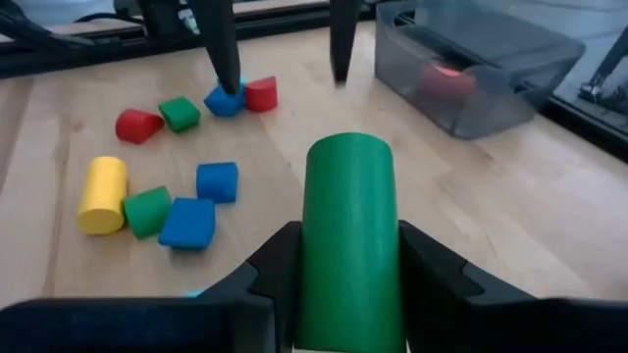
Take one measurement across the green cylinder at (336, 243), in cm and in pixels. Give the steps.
Actual size ≈ 2.7 cm
Opposite edges: (302, 243), (397, 243)
Size in the image = 397 - 302 = 95 px
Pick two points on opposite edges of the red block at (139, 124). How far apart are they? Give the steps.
Actual size ≈ 3.1 cm
Opposite edges: (135, 142), (143, 111)
Size in the image = sqrt((143 - 135)^2 + (142 - 111)^2) = 32 px
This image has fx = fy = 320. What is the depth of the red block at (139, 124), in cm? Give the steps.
Distance = focal length * actual size / size in the image = 320 * 3.1 / 32 = 31.0 cm
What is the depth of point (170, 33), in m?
0.465
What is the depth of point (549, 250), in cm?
23.7
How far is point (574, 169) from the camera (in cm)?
30.3
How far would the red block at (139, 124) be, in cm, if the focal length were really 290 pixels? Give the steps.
Distance = focal length * actual size / size in the image = 290 * 3.1 / 32 = 28.1 cm
